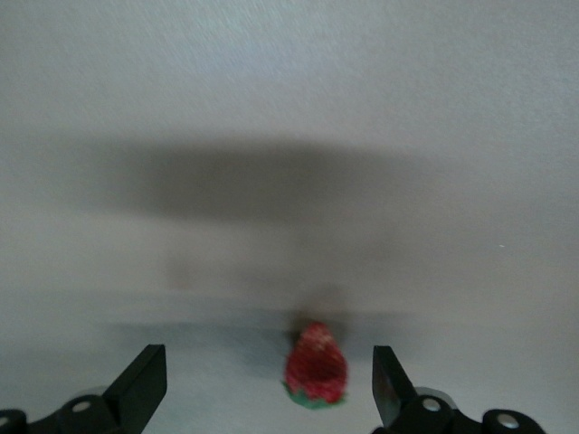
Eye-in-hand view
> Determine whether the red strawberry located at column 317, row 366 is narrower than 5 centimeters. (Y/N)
Y.
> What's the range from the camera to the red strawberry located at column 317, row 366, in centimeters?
15.4 centimeters.
